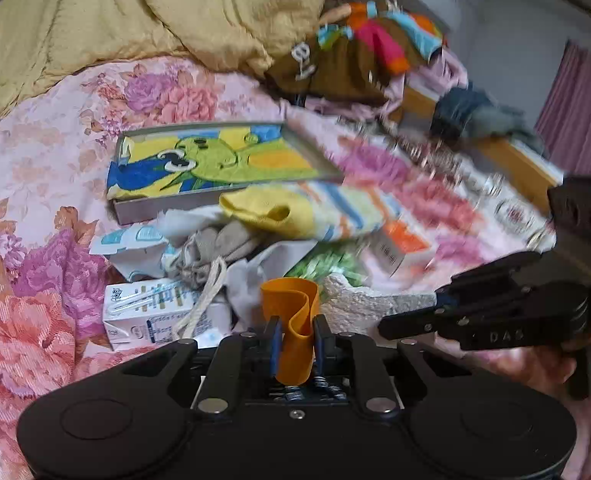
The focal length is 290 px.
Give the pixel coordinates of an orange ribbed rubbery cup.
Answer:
(294, 327)

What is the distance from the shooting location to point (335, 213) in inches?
10.50

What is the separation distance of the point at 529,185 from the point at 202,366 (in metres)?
0.66

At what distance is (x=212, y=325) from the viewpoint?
22.6cm

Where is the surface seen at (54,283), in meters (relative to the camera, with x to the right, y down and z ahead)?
(-0.203, 0.033, 0.175)

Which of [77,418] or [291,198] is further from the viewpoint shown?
[291,198]

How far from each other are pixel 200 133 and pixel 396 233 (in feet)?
1.35

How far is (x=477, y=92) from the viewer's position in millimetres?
544

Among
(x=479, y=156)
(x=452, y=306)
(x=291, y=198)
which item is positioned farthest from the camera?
(x=479, y=156)

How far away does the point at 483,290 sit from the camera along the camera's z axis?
177 millimetres

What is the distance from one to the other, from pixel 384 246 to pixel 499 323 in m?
0.24

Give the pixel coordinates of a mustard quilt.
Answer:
[102,24]

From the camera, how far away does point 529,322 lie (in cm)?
11.0

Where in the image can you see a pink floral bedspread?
(45, 181)

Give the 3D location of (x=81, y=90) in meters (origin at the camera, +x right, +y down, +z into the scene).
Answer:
(-0.450, -0.321, 0.414)

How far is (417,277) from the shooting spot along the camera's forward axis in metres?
0.34

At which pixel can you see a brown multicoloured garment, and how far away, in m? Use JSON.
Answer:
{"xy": [347, 63], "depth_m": 0.596}

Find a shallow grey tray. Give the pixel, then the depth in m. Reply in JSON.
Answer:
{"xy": [140, 212], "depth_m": 0.314}

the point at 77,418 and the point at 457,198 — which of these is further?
the point at 457,198

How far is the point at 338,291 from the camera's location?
0.685 ft

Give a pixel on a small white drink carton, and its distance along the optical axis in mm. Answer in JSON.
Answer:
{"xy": [156, 312], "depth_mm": 201}

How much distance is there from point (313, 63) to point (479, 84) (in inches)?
97.89

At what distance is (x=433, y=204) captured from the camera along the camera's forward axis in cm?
46.8
